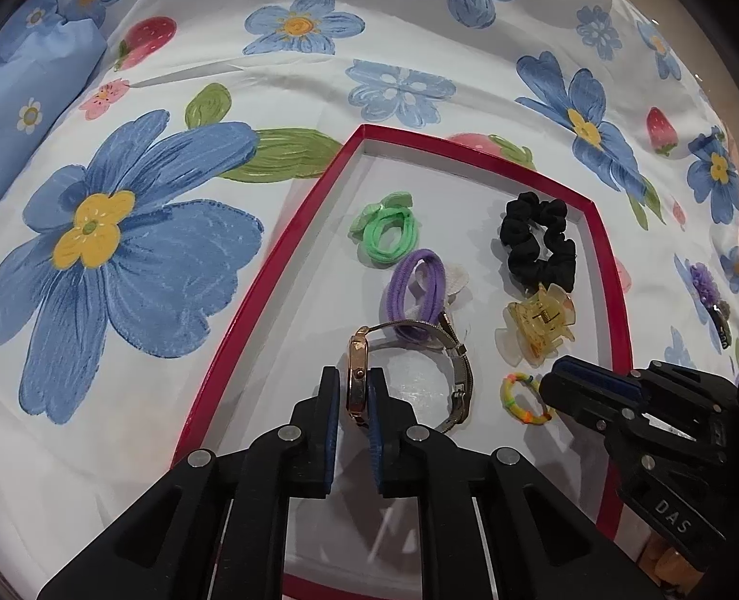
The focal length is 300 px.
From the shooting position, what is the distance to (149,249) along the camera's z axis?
5.65 inches

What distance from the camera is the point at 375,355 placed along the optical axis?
0.474 feet

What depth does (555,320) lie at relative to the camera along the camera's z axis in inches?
5.29

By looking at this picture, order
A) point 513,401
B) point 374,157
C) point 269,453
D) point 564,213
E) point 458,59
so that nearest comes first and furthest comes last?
point 269,453 → point 513,401 → point 564,213 → point 374,157 → point 458,59

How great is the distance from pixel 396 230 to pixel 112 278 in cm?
18.4

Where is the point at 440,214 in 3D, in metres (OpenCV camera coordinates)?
(0.050, -0.060, 0.197)

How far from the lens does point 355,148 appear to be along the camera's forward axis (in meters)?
0.21

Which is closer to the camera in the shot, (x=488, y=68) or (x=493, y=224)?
(x=493, y=224)

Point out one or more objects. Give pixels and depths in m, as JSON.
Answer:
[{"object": "watch", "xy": [357, 369], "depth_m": 0.116}]

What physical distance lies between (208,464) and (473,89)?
14.49 inches

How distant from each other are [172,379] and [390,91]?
30.1 centimetres

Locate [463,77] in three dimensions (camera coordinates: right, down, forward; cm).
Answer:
(11.8, -26.6, 26.8)

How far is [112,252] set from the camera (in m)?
0.14

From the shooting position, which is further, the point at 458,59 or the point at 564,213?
the point at 458,59

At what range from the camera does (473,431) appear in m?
0.13

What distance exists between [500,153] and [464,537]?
285 millimetres

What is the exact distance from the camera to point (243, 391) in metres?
0.12

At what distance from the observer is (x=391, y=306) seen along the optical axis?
148mm
